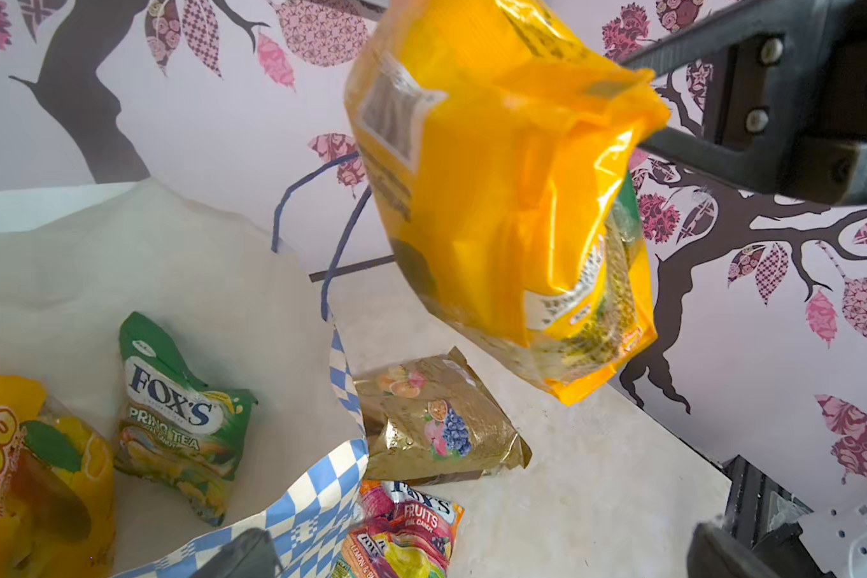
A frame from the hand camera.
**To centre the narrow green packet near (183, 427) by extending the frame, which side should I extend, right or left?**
left

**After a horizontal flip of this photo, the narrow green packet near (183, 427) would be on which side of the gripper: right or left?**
right

